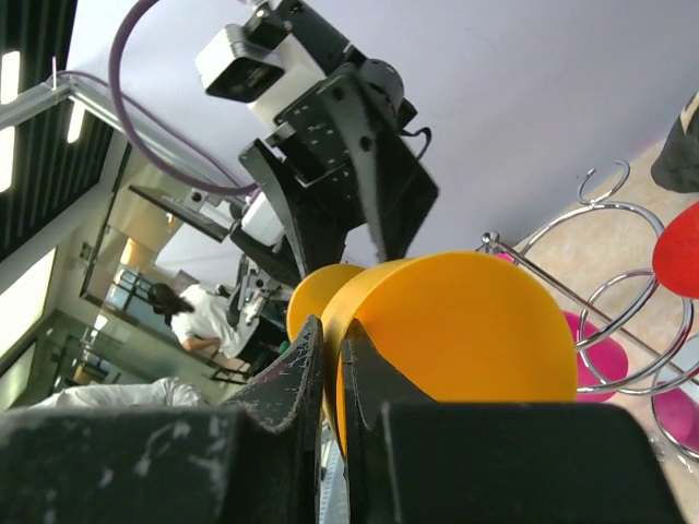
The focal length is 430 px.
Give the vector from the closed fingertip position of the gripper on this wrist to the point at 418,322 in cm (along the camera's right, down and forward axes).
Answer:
(2.8, 0.0, 0.1)

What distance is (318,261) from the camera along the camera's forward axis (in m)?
0.29

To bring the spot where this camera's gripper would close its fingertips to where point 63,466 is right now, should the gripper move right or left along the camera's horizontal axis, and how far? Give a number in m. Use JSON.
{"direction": "left", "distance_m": 0.017}

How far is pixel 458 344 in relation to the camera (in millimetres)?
154

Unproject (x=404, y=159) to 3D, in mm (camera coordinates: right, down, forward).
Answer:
(35, -67, 271)

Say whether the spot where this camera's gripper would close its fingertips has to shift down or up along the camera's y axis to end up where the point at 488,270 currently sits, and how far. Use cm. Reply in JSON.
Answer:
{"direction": "up", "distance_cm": 1.9}

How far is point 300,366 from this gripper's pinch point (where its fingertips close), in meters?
0.05

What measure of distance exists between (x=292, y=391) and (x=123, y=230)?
4.83 metres

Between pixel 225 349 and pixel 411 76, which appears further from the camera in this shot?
pixel 225 349

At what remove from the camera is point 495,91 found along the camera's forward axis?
28.76 inches

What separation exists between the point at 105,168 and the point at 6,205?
1083mm

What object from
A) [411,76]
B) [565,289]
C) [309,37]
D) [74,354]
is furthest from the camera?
[74,354]

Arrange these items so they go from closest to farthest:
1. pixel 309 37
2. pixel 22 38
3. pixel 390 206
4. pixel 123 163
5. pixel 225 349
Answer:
pixel 390 206
pixel 309 37
pixel 22 38
pixel 225 349
pixel 123 163

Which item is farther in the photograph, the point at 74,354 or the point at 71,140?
the point at 74,354

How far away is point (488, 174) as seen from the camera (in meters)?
0.84

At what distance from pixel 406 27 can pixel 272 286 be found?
525 mm

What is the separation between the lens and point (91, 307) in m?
4.68

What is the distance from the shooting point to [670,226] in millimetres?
264

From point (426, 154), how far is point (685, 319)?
610mm

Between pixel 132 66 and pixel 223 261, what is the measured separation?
2.95 meters

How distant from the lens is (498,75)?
0.71 m

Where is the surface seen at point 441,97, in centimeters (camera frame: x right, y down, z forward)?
(16.4, -29.9, 75.7)

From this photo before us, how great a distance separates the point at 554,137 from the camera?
2.497 ft

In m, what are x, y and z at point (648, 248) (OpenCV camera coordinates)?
(0.403, -0.023, 0.571)

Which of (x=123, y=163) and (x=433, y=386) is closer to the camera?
(x=433, y=386)

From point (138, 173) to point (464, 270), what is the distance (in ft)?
15.02

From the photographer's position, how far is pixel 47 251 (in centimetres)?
387.8
